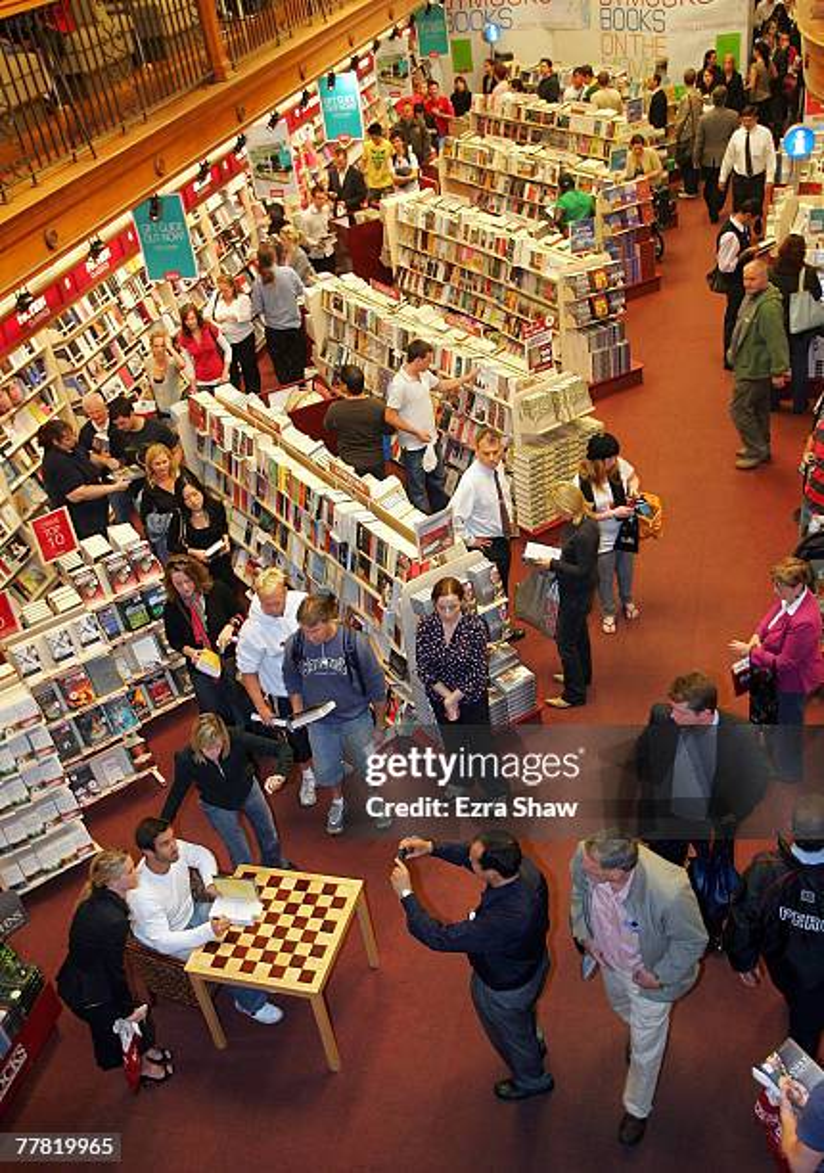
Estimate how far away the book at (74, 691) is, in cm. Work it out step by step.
Edge pixels: (69, 671), (83, 708)
Actual span ~ 23.8 cm
Span in the image = sqrt((83 - 69)**2 + (708 - 671)**2) = 40 px
Focal length ~ 1080 px
Depth = focal length * actual span / span in the image = 1080 * 23.8 / 40 = 642.6 cm
